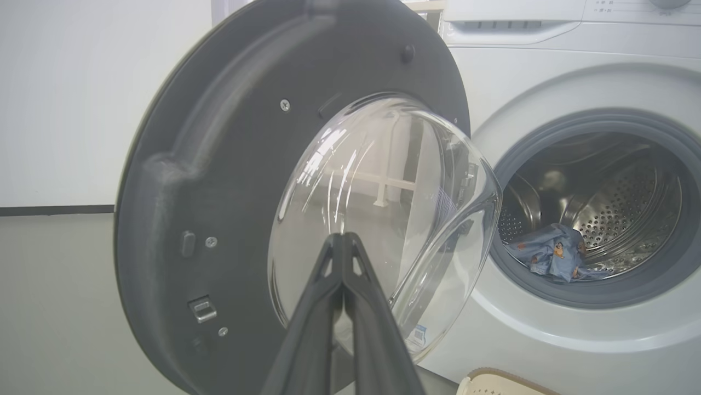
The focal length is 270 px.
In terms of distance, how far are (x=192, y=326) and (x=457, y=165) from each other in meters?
0.230

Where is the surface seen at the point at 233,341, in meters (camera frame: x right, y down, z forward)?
(-0.076, 0.098, 0.170)

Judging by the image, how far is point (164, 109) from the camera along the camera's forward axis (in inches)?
5.47

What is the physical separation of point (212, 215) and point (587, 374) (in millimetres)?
657

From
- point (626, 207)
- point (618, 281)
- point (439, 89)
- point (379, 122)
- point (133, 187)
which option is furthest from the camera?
point (626, 207)

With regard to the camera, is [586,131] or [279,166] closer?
[279,166]

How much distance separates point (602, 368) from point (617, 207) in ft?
1.274

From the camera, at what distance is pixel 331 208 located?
7.06 inches

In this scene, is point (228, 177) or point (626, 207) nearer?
point (228, 177)

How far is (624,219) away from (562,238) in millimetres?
251

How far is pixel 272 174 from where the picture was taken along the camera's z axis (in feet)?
0.559

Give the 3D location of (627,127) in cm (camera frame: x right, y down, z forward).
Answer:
(39.2, -9.0, 35.6)

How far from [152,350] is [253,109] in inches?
5.67

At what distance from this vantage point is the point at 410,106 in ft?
0.686

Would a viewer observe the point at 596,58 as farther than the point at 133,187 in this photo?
Yes

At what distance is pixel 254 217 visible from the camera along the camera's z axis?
16.8 cm

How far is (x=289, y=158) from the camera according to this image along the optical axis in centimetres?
17.7

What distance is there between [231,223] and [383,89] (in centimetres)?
15.9

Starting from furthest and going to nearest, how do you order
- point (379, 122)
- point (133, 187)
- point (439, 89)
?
point (439, 89) > point (379, 122) > point (133, 187)

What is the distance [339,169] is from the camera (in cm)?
17.8

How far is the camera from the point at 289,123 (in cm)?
17.1

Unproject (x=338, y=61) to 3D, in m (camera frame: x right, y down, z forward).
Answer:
(-0.008, -0.092, 0.188)

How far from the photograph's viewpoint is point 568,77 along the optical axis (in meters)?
0.368
